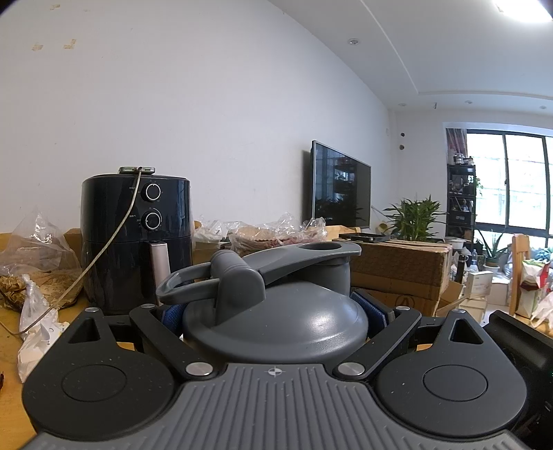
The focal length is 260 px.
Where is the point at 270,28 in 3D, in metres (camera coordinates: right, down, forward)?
(-0.026, -1.283, 1.238)

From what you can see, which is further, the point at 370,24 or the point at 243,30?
the point at 370,24

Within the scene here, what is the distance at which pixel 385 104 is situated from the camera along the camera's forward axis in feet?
8.889

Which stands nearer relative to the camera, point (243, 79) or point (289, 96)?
point (243, 79)

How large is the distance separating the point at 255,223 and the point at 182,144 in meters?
0.553

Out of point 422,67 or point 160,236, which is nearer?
point 160,236

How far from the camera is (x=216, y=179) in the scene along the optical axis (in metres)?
1.118

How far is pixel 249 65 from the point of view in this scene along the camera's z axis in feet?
3.816

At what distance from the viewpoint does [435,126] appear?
264.9 cm

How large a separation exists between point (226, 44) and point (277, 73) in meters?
0.389

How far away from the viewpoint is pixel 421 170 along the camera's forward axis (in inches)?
111.38

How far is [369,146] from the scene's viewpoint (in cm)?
236.6

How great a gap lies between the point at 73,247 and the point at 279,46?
1.555 metres

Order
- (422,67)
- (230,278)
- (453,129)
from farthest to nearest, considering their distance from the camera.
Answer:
(453,129) → (422,67) → (230,278)

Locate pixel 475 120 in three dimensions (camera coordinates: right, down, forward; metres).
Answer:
(2.607, -1.455, 2.327)

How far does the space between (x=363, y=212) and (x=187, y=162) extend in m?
1.646

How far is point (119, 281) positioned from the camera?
0.430m

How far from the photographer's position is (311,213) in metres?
1.599

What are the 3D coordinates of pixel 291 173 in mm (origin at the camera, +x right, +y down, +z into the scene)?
(105, -354, 1511)

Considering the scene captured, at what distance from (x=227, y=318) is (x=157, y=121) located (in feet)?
3.318

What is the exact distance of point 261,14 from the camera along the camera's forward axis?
3.819ft

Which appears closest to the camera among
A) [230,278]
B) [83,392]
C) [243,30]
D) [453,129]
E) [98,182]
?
[83,392]

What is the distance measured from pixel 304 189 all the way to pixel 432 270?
1.297 meters
